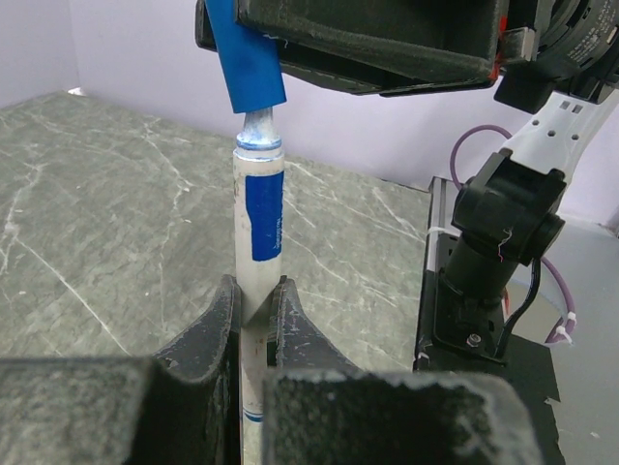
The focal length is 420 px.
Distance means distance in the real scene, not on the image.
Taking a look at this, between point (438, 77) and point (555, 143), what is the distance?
0.306 metres

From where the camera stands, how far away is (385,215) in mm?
587

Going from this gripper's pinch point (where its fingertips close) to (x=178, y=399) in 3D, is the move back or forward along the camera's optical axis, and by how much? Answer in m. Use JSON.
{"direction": "back", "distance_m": 0.107}

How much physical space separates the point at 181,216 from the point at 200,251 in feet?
0.232

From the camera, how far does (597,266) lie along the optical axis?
1.866 feet

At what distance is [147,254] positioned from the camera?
0.429 meters

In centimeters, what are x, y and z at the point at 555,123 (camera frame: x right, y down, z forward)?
(21.5, -9.5, 37.9)

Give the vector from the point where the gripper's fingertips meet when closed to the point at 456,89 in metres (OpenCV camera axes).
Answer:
(0.069, -0.070, 0.007)

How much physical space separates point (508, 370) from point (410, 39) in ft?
1.156

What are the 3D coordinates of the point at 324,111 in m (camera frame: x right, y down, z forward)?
(0.024, -0.203, 0.711)

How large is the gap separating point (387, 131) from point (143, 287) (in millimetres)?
477

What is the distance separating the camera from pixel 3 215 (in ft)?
1.429

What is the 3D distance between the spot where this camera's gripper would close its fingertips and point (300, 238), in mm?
354

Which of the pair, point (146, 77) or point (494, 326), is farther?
point (146, 77)

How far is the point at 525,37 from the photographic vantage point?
13.2 centimetres

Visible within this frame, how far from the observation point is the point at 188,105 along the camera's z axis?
0.768m

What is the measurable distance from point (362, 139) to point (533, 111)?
18.32 inches

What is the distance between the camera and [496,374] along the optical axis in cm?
38.0

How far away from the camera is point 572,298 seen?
497mm

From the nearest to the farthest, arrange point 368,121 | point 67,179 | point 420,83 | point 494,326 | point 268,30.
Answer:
1. point 268,30
2. point 420,83
3. point 494,326
4. point 67,179
5. point 368,121

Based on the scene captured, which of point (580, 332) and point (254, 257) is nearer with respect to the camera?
point (254, 257)

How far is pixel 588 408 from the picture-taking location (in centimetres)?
36.9

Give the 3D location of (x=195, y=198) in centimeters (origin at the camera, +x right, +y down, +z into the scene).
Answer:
(-14.8, -4.4, 53.3)

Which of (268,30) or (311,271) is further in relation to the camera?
(311,271)

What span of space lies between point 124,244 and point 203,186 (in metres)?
0.158

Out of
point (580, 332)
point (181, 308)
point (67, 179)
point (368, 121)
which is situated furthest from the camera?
point (368, 121)

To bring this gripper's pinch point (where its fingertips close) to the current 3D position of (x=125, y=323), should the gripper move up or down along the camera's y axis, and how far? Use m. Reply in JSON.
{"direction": "down", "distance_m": 0.060}
